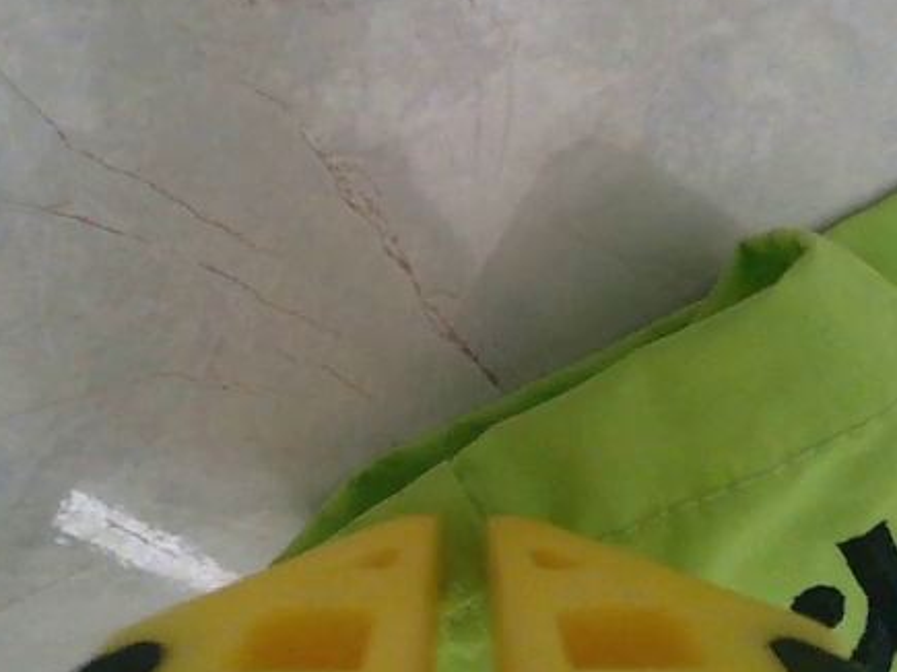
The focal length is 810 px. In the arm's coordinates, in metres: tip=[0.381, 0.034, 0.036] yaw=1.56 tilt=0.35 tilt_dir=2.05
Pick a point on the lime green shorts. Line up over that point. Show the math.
Lime green shorts: pixel (801, 477)
Spot straight below the gripper: (431, 493)
Gap right in the picture: about 0.036 m
Gap up in the picture: about 0.009 m
Picture right, in the arm's axes = (cos(yaw), sin(yaw)) = (cos(1.56), sin(1.56)) = (0.011, 1.000)
Picture up, in the arm's axes = (-sin(yaw), cos(yaw)) = (-1.000, 0.011)
Move = gap right * picture right + gap up * picture up = 0.036 * (0.011, 1.000) + 0.009 * (-1.000, 0.011) = (-0.009, 0.036) m
Goal = tip + move = (0.381, 0.034) + (-0.009, 0.036) = (0.372, 0.070) m
Distance to move = sqrt((-0.009)^2 + 0.036^2) = 0.037 m
Lined up to begin with (within 0.02 m)? 0.037 >= 0.02, so no
